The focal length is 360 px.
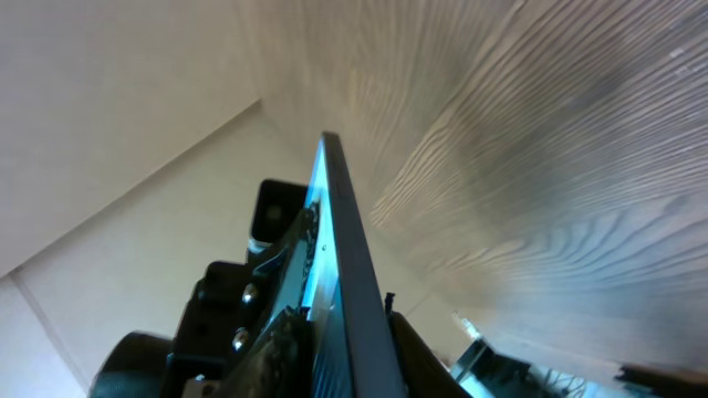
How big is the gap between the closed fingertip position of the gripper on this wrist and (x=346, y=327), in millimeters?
27

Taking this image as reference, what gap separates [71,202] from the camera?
68.0 centimetres

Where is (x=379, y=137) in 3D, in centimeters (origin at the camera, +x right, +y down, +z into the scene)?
(4.2, -8.6, 51.6)

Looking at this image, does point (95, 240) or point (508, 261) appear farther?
point (95, 240)

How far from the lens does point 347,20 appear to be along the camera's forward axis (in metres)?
0.381

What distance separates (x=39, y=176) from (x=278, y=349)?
2.317 feet

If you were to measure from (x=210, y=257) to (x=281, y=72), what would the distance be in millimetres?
457

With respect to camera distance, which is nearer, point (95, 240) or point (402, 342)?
point (402, 342)

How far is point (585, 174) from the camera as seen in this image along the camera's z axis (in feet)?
0.920

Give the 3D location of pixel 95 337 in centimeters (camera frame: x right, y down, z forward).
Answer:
(-54.9, 30.2, 76.5)

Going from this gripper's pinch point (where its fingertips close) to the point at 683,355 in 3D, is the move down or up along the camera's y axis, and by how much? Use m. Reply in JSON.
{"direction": "down", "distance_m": 0.116}

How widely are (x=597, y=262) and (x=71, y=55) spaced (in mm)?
652

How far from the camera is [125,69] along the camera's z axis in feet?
1.739

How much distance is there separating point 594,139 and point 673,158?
45 millimetres

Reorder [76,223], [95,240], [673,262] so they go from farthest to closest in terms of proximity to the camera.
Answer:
[95,240], [76,223], [673,262]

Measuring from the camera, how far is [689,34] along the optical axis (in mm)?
176

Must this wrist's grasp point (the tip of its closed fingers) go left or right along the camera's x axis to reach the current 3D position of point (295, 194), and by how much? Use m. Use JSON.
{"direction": "left", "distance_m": 0.033}

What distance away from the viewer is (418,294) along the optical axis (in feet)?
2.776

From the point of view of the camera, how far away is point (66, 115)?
1.703 ft

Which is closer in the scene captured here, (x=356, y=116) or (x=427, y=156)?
(x=427, y=156)

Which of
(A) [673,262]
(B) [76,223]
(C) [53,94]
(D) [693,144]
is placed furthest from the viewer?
(B) [76,223]

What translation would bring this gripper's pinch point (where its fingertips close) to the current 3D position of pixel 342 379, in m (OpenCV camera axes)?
(-0.001, -0.002, -0.030)

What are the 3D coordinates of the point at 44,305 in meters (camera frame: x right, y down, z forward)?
(-0.663, 0.235, 0.771)

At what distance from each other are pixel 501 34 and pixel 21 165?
66.5 centimetres

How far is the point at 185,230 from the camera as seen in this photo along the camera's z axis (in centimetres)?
84.1

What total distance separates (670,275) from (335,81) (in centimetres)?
41.6

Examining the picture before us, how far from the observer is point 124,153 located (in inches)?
26.59
